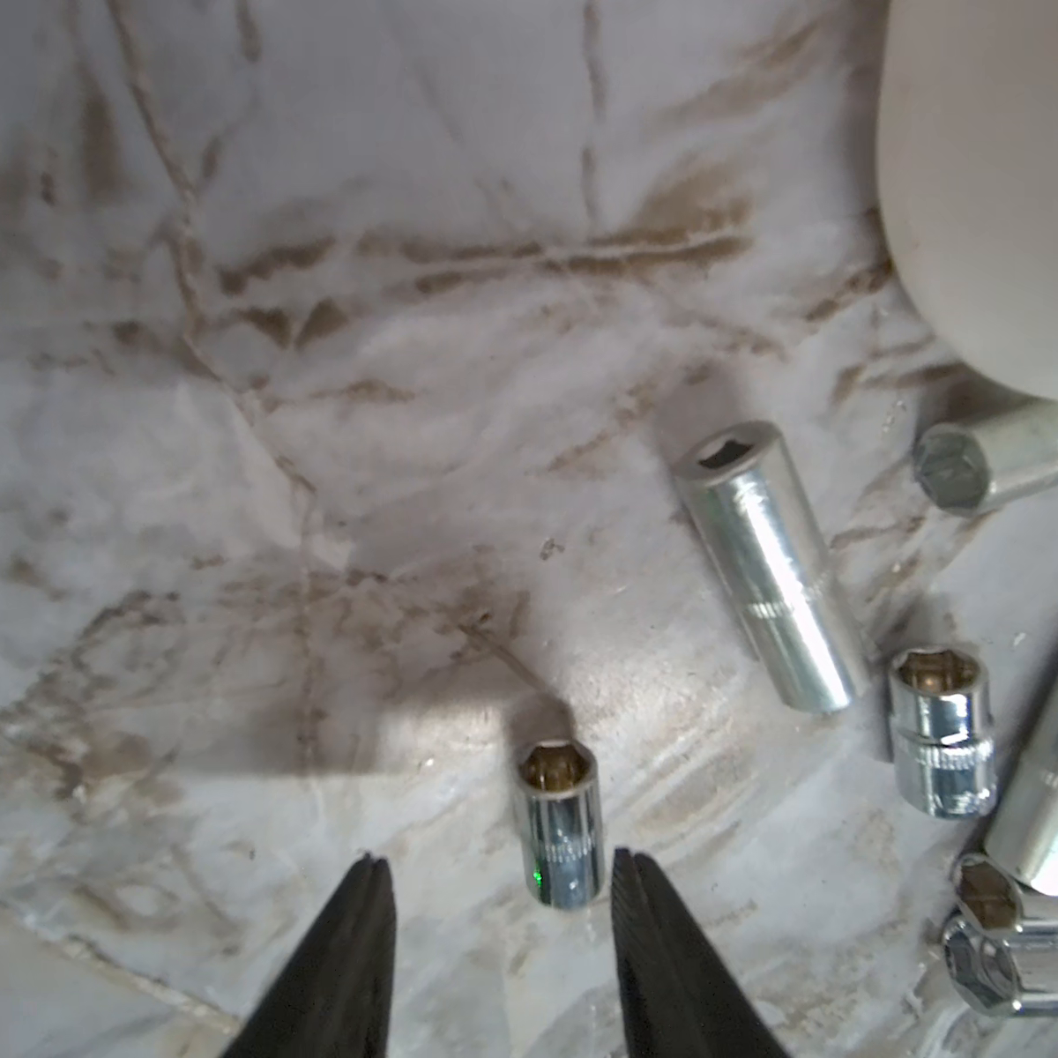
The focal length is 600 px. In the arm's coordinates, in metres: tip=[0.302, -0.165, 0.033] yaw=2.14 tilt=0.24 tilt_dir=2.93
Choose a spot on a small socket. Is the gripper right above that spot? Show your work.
Small socket: at (561, 838)
Going straight down, the gripper lands at: (488, 791)
Offset right in the image ≈ 0.012 m
Offset up in the image ≈ 0.000 m
Image right, in the arm's axes = (cos(yaw), sin(yaw)) = (cos(2.14), sin(2.14)) = (-0.539, 0.842)
Image up, in the arm's axes = (-sin(yaw), cos(yaw)) = (-0.842, -0.539)
Move = offset right × image right + offset up × image up = 0.012 × (-0.539, 0.842) + 0.000 × (-0.842, -0.539) = (-0.006, 0.010) m
Goal = tip + move = (0.302, -0.165) + (-0.006, 0.010) = (0.296, -0.155) m
Length of the move = √((-0.006)² + 0.010²) = 0.012 m
Lined up (within 0.02 m)? 0.012 < 0.02, so yes
